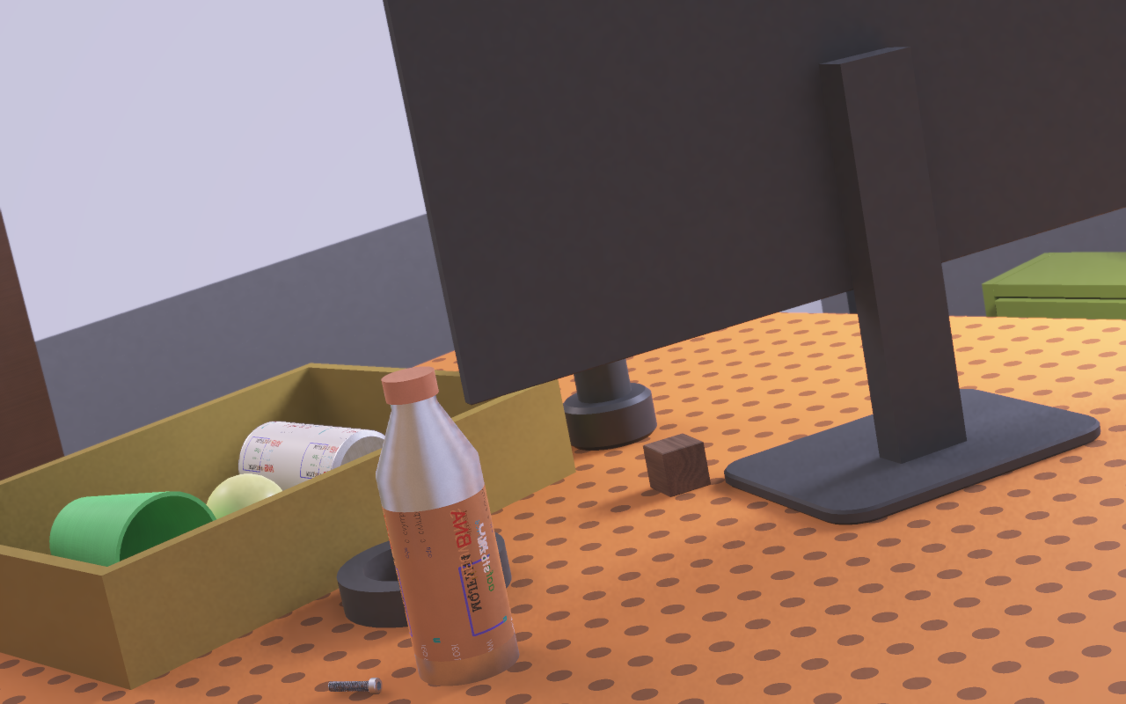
camera range to the cube located at (676, 465) = 1.32 meters
the monitor located at (762, 197) camera range = 1.22 meters
range the cube located at (676, 465) to the bolt located at (357, 685) = 0.33 meters
sensor-to-spot at (948, 174) distance = 1.28 meters
the bottle located at (442, 538) vs the spot at (853, 353) nearer = the bottle located at (442, 538)
distance between the monitor located at (762, 197) and the bottle located at (442, 538) = 0.33 meters
proximity winner the spot at (1062, 443) vs the bolt located at (357, 685) = the bolt located at (357, 685)
farther-by the spot at (223, 465) vs the spot at (881, 264) = 0.31 meters
